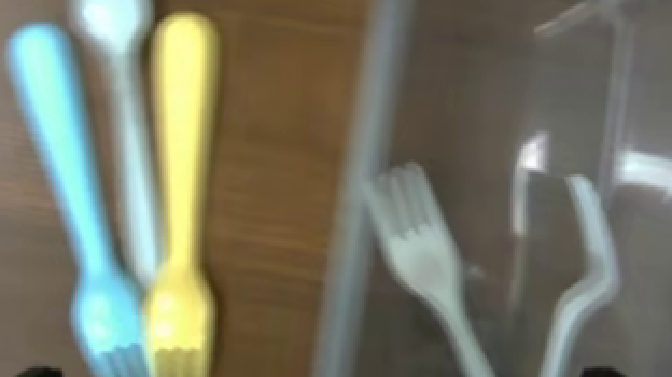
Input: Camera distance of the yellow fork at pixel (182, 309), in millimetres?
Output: 284 millimetres
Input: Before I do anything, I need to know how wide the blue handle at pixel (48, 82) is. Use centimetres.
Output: 2.1 centimetres
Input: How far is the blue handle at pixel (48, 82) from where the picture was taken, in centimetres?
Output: 28.5 centimetres
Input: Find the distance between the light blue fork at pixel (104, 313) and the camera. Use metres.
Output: 0.284 metres
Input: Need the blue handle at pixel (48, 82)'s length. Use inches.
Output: 4.1 inches
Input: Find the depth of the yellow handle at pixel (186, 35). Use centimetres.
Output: 28.8 centimetres
